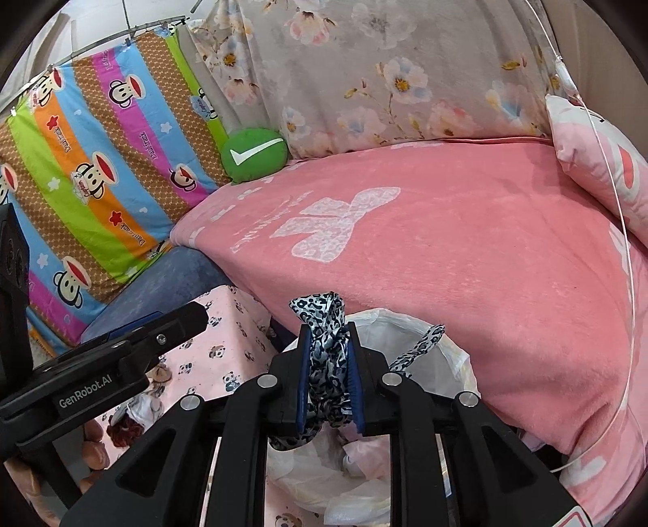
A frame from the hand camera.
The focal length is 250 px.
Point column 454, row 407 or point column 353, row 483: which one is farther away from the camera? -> Point column 353, row 483
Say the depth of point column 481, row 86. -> Approximately 0.465 m
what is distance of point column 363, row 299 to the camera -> Approximately 0.331 m
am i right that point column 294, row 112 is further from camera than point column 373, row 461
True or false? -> True
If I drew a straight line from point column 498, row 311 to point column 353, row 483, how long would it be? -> Approximately 0.332 m
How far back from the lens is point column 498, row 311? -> Approximately 0.226 m
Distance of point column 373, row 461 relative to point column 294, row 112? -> Approximately 1.207 m
